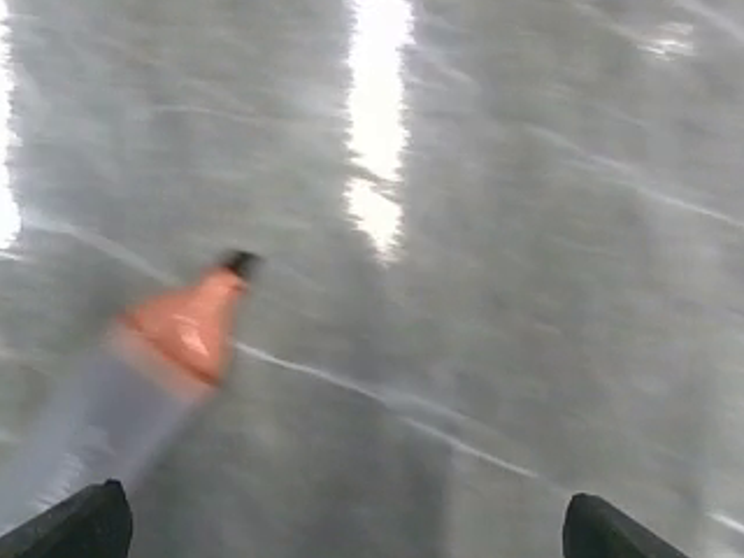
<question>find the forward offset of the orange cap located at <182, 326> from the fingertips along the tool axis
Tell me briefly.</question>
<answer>Roughly 4.3 centimeters ahead of the tips.</answer>
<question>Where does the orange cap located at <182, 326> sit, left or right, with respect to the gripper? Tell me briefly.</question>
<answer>Left, as far as I can tell.</answer>
